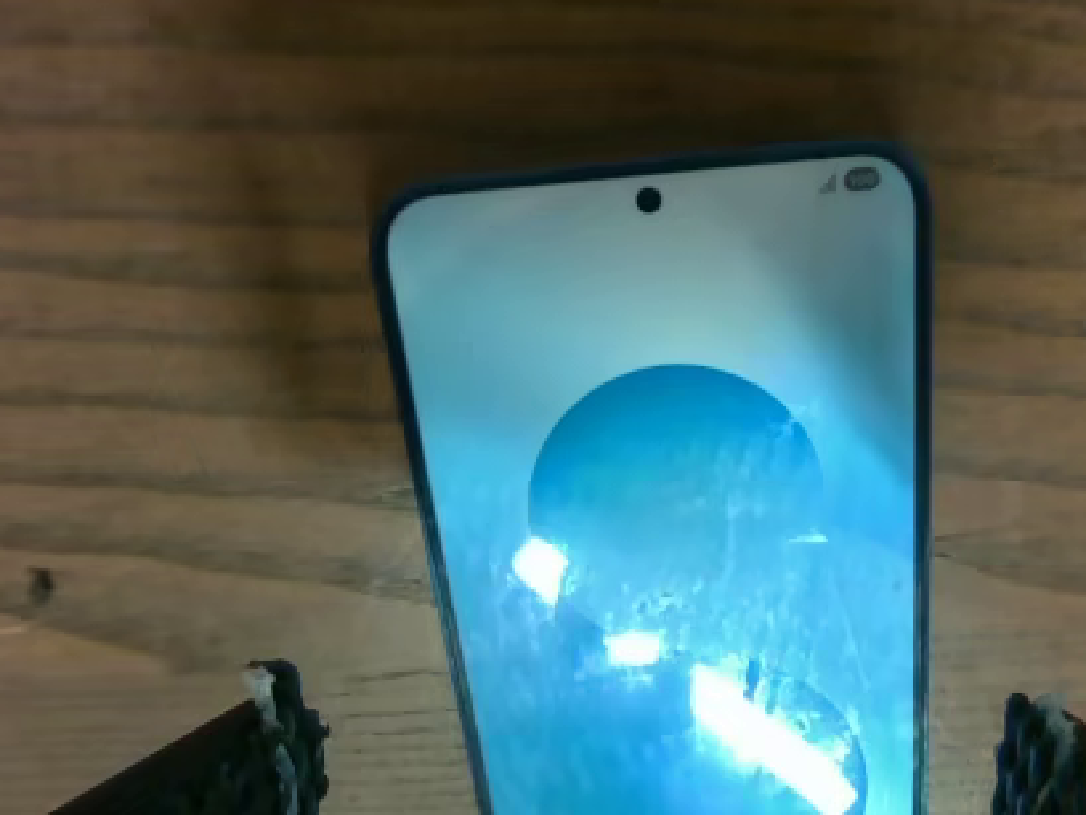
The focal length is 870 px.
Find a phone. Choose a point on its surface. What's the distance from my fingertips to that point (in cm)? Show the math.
Where the fingertips would meet: pixel (656, 755), depth: about 9.5 cm
Phone: pixel (654, 317), depth: about 11.8 cm
Ahead = object depth - fingertip depth = 11.8 - 9.5 = 2.3 cm
Right of the fingertips: about 0.0 cm
Down from the fingertips: about -5.2 cm
Total distance = sqrt(ahead^2 + right^2 + down^2) = sqrt(2.3^2 + 0.0^2 + (-5.2)^2) = 5.7 cm
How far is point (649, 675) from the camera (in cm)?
13.6
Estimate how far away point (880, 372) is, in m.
0.12
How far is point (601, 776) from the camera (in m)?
0.14
